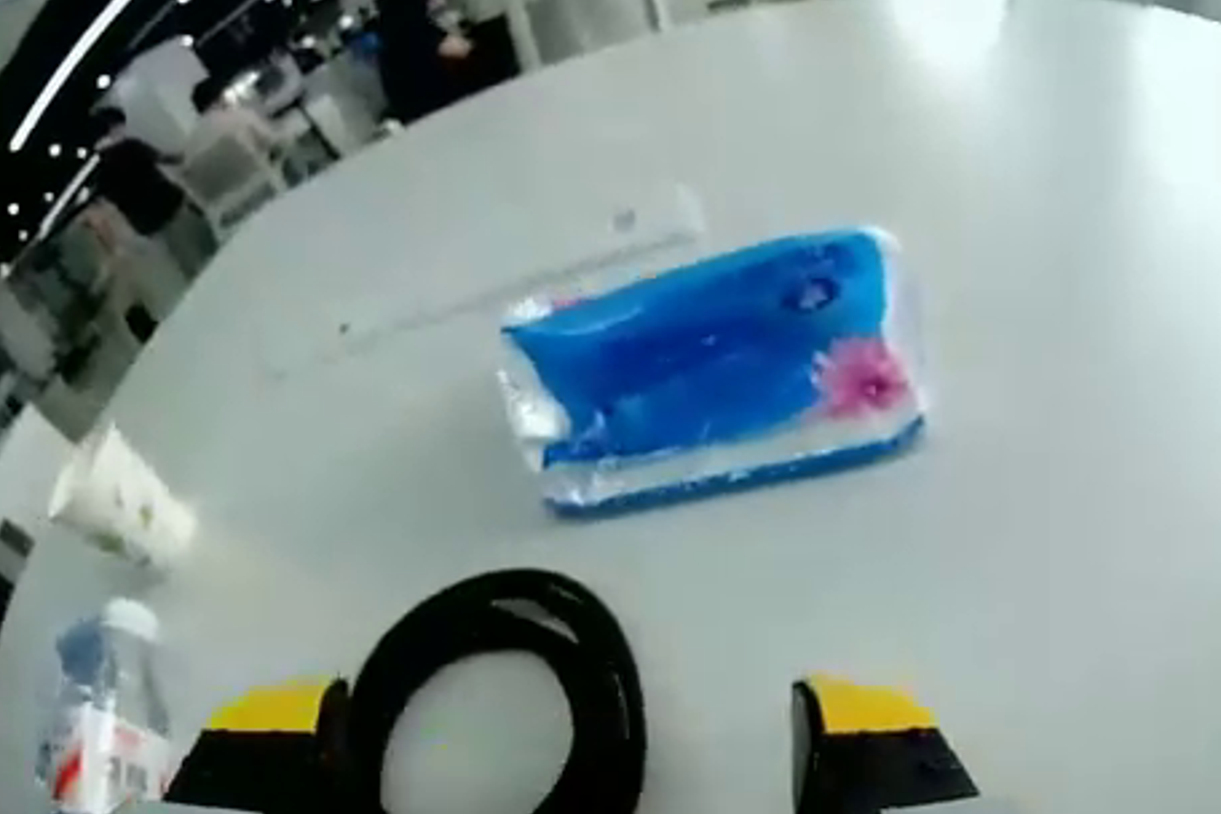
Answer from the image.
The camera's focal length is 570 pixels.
> Tell me the width of the blue pack at x=748, y=368 in the real world.
A: 13.0 cm B: 2.2 cm C: 4.0 cm D: 7.2 cm
D
> Which is nearer in depth, the blue pack at x=748, y=368 or the paper cup at x=111, y=496?
A: the paper cup B: the blue pack
B
> Checking: how far is the bottle at x=111, y=670 from my camera right now?
A: 34.3 cm B: 18.2 cm
B
